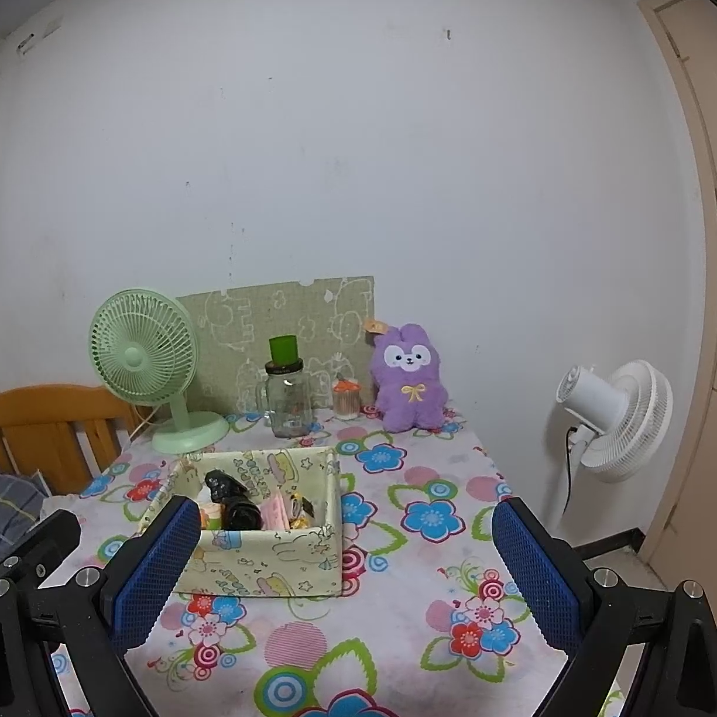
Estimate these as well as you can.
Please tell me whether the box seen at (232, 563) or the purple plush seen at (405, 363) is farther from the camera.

The purple plush sits farther back.

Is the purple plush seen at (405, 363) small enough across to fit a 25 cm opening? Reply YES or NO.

YES

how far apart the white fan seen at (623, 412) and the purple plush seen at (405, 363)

49.6 cm or so.

